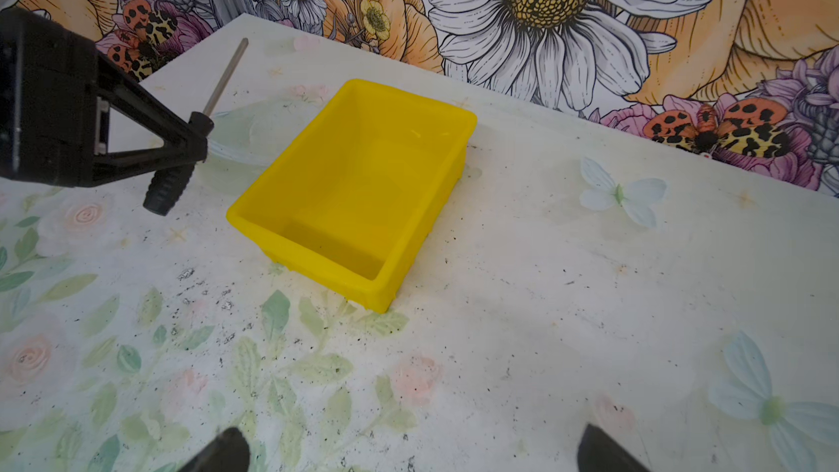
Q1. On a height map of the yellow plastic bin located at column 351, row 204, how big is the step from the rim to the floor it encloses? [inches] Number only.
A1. 2.8

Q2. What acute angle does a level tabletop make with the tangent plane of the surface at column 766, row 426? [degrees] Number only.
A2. 0

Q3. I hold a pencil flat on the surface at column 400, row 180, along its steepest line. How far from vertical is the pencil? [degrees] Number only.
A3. 89

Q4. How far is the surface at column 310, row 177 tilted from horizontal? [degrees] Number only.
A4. 89

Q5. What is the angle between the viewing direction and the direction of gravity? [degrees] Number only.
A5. 34

